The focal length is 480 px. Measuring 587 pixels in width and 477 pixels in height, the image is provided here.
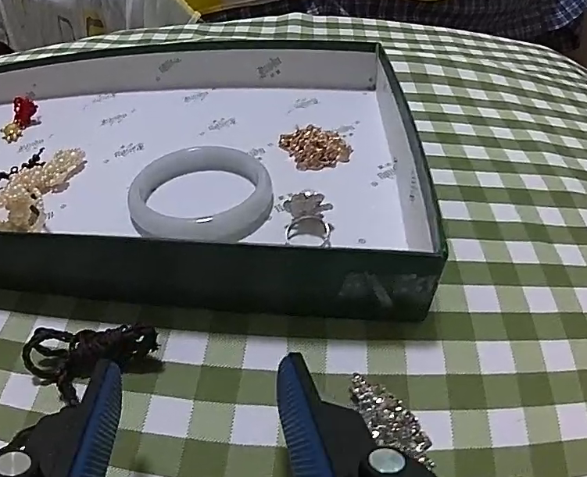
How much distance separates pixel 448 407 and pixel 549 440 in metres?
0.041

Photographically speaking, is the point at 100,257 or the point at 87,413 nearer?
the point at 87,413

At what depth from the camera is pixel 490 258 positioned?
0.675ft

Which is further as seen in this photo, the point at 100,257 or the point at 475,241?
the point at 475,241

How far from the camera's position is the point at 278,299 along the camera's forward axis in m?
0.174

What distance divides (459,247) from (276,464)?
127 mm

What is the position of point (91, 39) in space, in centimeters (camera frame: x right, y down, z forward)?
(-21.9, -23.0, 47.3)

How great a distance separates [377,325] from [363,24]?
0.436m

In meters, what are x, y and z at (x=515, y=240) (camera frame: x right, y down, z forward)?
(0.109, 0.000, 0.215)

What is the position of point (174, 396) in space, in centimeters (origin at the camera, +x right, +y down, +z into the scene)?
(-3.9, 5.4, 15.1)

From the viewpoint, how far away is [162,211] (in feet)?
0.738

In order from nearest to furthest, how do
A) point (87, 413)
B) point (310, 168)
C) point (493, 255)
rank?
1. point (87, 413)
2. point (493, 255)
3. point (310, 168)

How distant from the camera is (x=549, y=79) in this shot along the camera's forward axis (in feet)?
1.231

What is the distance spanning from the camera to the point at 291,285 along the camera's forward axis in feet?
0.548

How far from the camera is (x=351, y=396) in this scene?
0.154 meters

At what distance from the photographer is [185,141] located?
0.275 m

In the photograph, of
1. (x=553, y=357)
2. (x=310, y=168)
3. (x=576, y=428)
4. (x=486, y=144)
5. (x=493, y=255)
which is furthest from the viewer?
(x=486, y=144)

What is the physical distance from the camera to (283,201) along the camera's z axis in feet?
0.755

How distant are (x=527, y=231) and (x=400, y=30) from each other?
1.202 ft

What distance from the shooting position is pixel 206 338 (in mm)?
171

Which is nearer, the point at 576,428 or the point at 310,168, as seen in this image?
the point at 576,428

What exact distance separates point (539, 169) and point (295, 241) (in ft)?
0.548

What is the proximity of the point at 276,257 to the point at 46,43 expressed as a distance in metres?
1.098
